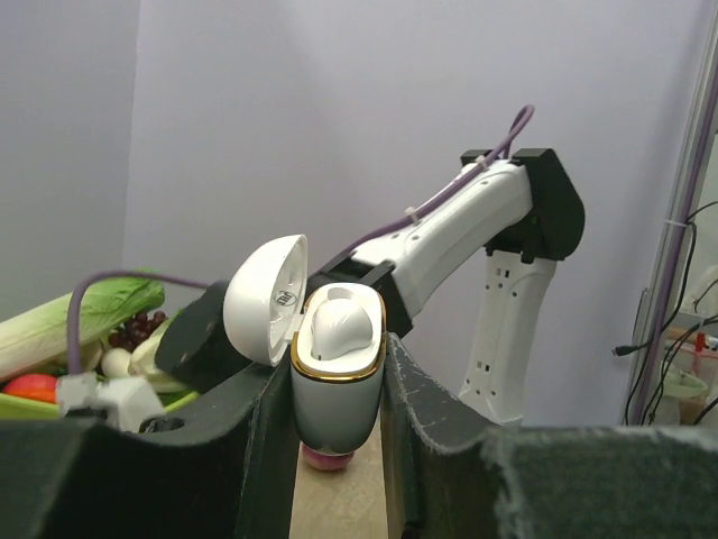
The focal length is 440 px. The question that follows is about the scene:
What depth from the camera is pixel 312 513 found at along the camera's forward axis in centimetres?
52.1

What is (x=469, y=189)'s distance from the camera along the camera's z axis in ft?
1.260

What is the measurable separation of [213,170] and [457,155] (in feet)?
1.576

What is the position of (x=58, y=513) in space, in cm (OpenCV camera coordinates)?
(-2.2, 1.7, 3.1)

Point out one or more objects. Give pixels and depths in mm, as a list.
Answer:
- seated earbud [340, 323]: 104 mm
- lid [267, 300]: 98 mm

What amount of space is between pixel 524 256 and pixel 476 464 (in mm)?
424

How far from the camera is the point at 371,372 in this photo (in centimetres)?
10.0

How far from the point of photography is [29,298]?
0.755 metres

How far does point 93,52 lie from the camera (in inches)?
31.61

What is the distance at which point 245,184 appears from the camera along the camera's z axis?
0.866 metres

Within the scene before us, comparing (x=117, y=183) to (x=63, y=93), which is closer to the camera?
(x=63, y=93)

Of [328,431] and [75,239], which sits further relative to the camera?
[75,239]

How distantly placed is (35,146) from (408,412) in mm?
886

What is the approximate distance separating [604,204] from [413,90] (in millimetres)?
379

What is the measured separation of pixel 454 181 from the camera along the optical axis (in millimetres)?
400

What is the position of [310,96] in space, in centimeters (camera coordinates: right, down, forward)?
(-10.5, -33.2, 81.8)

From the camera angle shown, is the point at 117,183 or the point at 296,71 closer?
the point at 296,71

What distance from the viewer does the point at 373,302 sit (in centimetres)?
12.3
